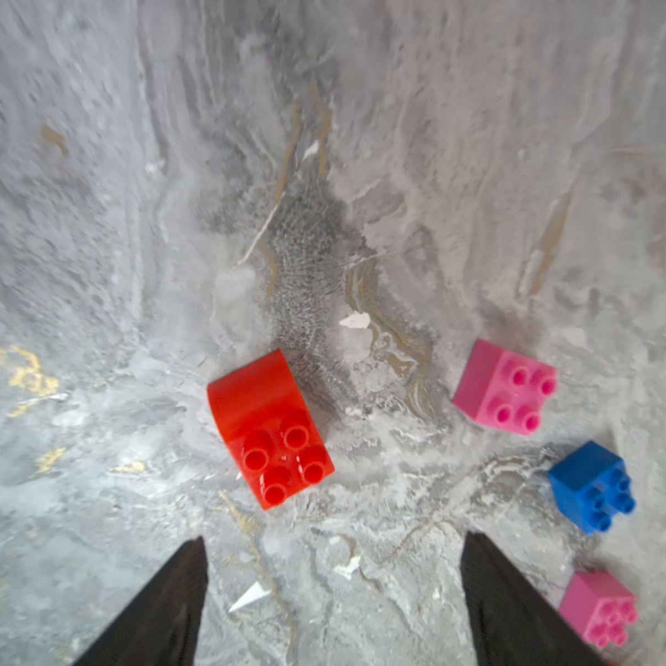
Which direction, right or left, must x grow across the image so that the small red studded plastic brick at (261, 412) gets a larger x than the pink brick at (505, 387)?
left
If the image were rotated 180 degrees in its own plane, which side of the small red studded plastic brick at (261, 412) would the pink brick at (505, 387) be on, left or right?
left
